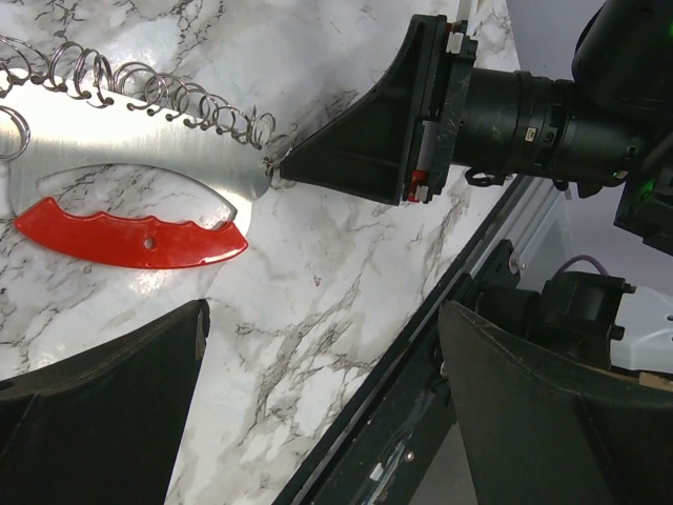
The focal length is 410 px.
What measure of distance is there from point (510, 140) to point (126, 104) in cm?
20.5

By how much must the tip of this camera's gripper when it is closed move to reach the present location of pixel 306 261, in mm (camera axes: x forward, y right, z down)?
(159, -18, -16)

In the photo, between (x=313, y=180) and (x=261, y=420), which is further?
(x=261, y=420)

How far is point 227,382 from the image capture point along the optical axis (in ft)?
0.89

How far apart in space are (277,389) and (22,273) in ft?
0.57

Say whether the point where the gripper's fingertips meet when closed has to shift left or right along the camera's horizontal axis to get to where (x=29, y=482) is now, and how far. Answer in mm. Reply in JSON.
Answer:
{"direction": "left", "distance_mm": 44}

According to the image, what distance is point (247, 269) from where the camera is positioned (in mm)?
274

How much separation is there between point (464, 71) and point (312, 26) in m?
0.14

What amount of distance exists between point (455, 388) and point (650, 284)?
68.0cm

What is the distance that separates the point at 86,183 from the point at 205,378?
132mm

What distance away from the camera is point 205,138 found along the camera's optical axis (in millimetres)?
247

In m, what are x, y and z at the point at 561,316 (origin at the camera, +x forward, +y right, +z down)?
(0.382, 0.207, 0.055)

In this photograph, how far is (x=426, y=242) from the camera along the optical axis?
41.0cm

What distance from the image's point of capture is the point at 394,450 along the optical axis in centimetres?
40.1

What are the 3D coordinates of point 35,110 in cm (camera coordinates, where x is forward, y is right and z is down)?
(18.9, -14.1, -6.8)

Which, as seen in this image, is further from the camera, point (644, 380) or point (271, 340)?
point (644, 380)

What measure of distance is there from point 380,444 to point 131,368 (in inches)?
13.37

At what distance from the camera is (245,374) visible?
0.916 feet

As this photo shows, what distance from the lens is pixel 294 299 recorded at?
0.30m

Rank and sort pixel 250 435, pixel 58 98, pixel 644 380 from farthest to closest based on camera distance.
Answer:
pixel 644 380 → pixel 250 435 → pixel 58 98

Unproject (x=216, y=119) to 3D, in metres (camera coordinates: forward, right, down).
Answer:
(0.250, -0.075, -0.084)

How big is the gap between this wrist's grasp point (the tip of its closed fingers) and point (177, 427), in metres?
0.06

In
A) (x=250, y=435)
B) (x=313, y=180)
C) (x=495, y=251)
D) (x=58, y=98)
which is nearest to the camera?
(x=58, y=98)

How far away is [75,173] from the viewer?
7.97 inches

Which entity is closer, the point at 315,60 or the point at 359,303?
the point at 315,60

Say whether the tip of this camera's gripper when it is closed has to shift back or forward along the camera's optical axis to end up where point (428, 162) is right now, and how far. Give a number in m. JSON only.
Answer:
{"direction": "forward", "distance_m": 0.085}

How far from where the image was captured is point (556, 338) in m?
0.38
